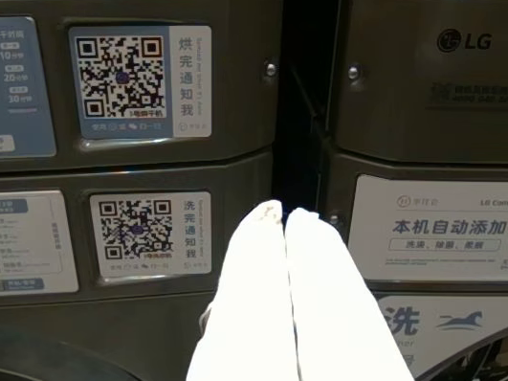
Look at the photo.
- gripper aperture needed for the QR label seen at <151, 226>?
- About 10.0cm.
